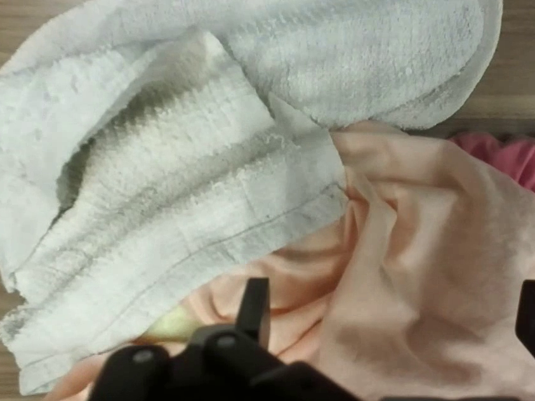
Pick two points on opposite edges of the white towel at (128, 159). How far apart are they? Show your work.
True span ≈ 10.2 cm
Opposite edges: (82, 55), (188, 292)
Apparent span = sqrt((188 - 82)^2 + (292 - 55)^2) = 260 px
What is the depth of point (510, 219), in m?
0.212
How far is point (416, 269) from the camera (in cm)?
20.7
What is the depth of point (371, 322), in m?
0.195
